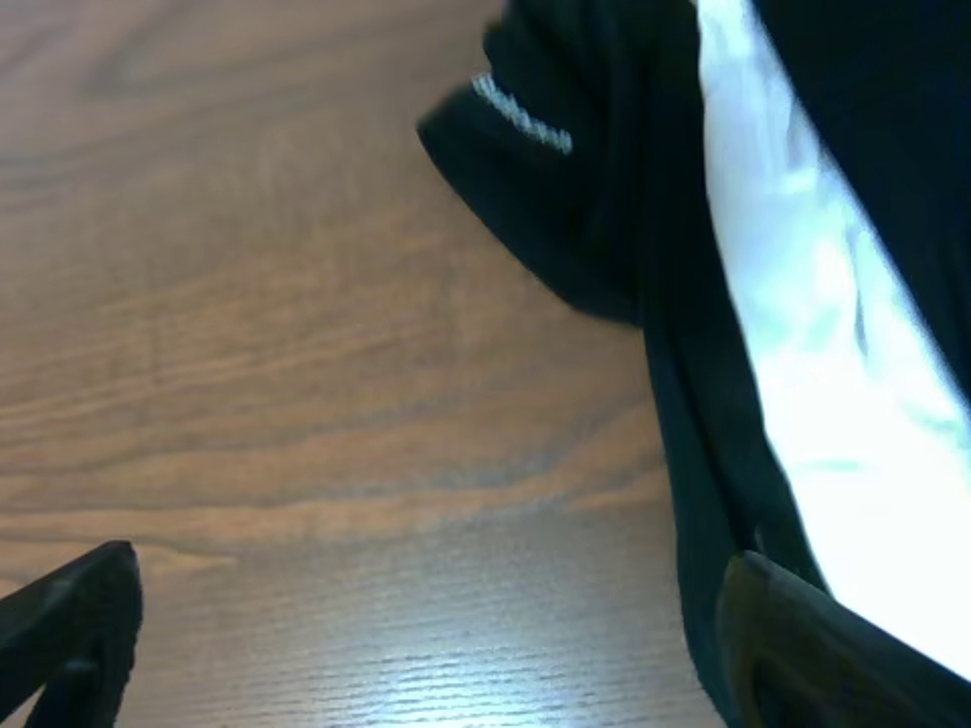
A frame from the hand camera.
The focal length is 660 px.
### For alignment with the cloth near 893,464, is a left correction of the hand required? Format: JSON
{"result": false}

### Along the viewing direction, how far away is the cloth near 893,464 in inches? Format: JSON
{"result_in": 8.0}

